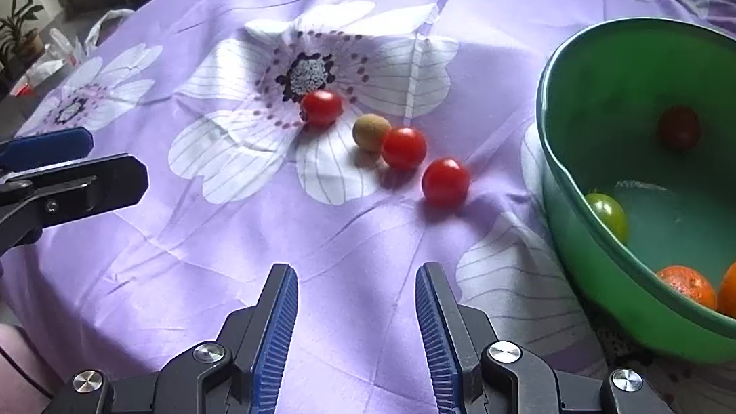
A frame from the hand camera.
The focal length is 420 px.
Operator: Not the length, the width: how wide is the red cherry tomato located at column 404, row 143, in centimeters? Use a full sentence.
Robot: In reality, the red cherry tomato located at column 404, row 143 is 2.8 cm wide.
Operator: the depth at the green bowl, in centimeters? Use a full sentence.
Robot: The green bowl lies at roughly 19.5 cm from the camera.
